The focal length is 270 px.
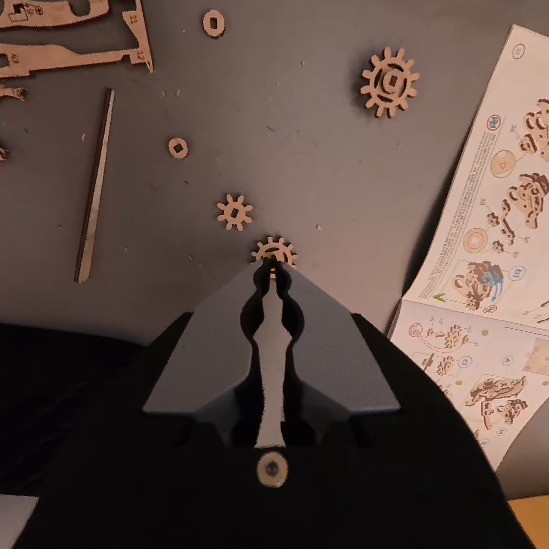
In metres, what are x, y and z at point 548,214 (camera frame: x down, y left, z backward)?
(-0.035, -0.166, -0.161)

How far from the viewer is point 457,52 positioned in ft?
0.47

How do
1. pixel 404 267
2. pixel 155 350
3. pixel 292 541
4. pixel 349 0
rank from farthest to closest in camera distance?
pixel 404 267 > pixel 349 0 > pixel 155 350 > pixel 292 541

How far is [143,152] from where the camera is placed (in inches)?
5.79

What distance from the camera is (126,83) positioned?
138 mm

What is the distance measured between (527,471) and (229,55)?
1.278 ft

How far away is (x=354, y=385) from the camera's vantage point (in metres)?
0.07

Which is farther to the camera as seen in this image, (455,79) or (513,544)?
(455,79)

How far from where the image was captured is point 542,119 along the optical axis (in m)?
0.15

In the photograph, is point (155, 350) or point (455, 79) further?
point (455, 79)

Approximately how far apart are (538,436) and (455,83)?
0.920 ft

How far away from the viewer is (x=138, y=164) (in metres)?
0.15

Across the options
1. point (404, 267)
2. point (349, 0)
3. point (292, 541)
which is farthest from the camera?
point (404, 267)

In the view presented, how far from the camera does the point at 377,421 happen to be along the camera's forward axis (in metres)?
0.06

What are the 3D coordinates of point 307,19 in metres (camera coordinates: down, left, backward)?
(-0.124, -0.016, -0.135)

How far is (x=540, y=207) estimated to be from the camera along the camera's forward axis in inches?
6.30

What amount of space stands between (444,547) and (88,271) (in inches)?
7.45

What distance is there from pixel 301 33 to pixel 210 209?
0.322 feet

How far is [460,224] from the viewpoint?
0.16m

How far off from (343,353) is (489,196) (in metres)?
0.15

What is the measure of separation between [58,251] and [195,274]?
79 millimetres

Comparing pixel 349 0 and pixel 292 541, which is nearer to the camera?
pixel 292 541

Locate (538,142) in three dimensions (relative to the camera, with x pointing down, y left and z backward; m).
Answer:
(-0.074, -0.151, -0.154)
